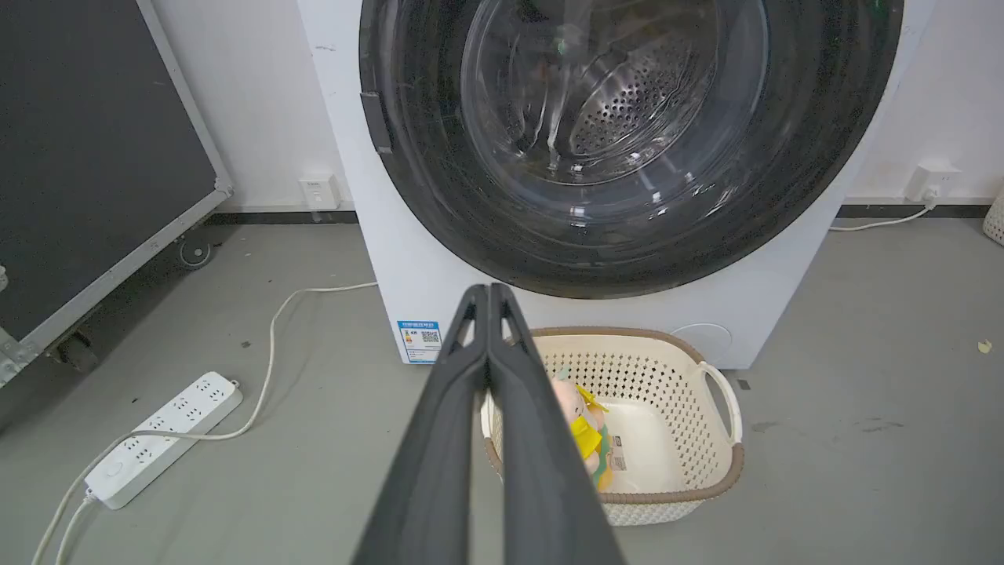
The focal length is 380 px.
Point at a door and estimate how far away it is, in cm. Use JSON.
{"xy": [439, 197], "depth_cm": 44.6}
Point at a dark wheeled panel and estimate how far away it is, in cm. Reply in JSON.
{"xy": [87, 158], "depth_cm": 70.8}
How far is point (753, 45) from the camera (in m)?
0.369
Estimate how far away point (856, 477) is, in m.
0.529
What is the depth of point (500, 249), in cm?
48.1
